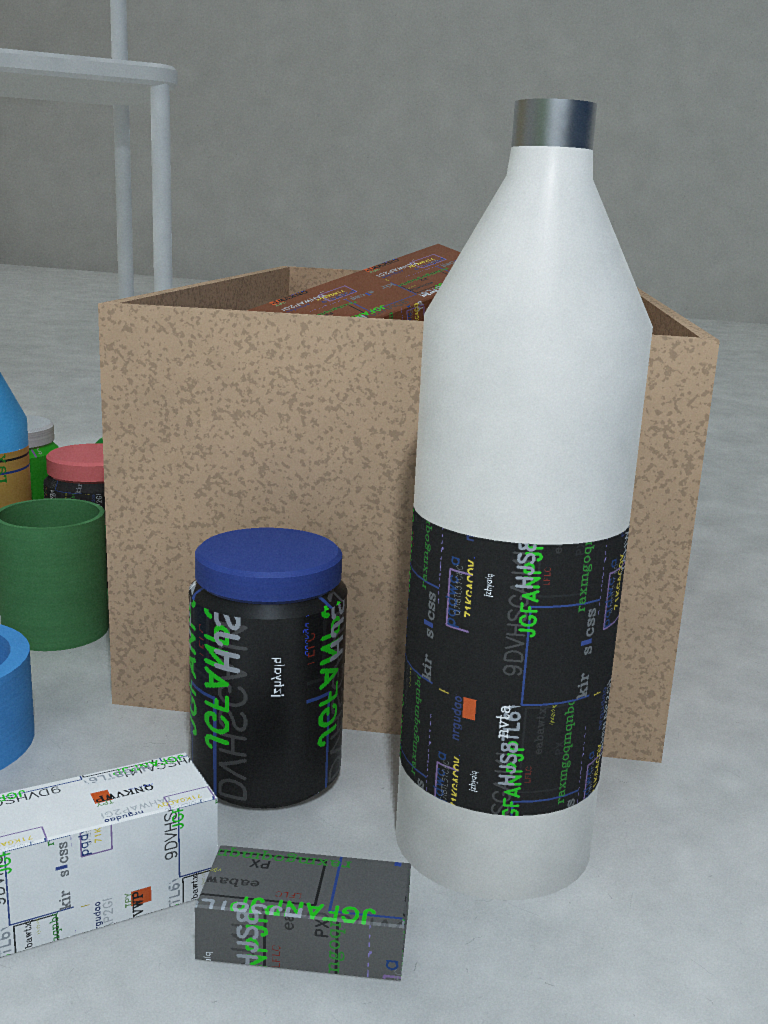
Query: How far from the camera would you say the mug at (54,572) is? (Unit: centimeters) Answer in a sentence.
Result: The distance between the lens and the mug at (54,572) is 61 centimetres.
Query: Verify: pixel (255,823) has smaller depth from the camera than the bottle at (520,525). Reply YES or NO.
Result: NO
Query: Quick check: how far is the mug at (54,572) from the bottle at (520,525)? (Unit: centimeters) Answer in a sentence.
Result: The bottle at (520,525) lies at a distance from the mug at (54,572) of about 35 centimetres.
